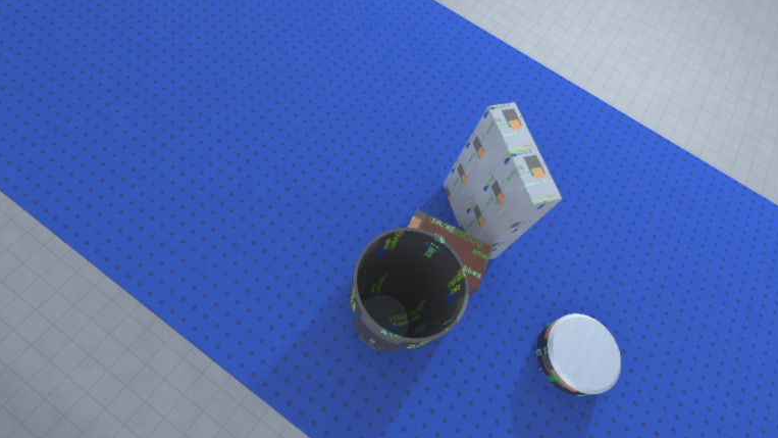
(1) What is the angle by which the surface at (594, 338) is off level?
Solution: 0°.
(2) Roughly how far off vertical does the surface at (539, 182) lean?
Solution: 90°.
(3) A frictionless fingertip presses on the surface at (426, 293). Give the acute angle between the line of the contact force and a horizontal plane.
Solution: 7°.
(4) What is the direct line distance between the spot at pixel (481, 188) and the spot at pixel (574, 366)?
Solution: 214 mm.
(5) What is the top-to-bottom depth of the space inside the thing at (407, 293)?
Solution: 150 mm.
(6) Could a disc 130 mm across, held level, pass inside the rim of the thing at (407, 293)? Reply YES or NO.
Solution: NO.
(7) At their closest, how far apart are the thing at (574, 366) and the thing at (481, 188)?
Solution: 97 mm.
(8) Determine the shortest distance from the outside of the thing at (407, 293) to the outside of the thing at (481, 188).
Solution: 87 mm.
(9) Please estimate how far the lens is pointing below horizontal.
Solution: 63°.
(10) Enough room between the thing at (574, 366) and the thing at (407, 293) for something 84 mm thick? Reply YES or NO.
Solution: YES.
